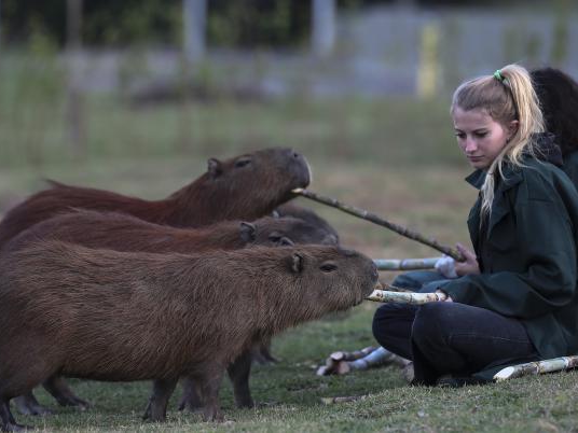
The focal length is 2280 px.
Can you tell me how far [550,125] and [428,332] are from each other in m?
2.06

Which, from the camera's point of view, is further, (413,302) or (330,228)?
(330,228)

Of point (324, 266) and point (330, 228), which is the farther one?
point (330, 228)

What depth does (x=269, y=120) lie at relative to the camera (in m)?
43.6

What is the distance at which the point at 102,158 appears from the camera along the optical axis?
123 ft

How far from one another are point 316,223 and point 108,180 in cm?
1817

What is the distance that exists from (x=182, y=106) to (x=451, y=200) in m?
13.3

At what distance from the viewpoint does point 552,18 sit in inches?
2321

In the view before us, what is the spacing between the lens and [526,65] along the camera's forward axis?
33.4 metres

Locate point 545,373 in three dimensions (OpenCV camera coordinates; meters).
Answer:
(1.16, 0.71, 10.38)

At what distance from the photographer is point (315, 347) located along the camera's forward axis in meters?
14.8

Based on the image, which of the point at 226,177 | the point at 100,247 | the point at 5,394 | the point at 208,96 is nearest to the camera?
the point at 5,394

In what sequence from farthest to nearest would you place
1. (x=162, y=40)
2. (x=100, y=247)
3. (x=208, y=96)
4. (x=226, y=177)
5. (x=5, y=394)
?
(x=162, y=40) → (x=208, y=96) → (x=226, y=177) → (x=100, y=247) → (x=5, y=394)

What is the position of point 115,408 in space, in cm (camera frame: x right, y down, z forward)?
(-93, 103, 1221)

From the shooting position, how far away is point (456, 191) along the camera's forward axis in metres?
29.8

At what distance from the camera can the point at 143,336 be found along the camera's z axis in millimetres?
10327

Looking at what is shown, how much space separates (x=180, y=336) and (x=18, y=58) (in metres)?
33.7

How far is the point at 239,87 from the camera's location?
47154 mm

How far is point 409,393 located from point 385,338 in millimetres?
1409

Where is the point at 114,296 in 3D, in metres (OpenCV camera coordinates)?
(-0.79, 0.36, 10.37)

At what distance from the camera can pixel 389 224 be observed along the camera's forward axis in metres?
12.6

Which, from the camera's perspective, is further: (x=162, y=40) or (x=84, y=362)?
(x=162, y=40)

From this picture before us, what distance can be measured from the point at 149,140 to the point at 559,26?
9.51 m
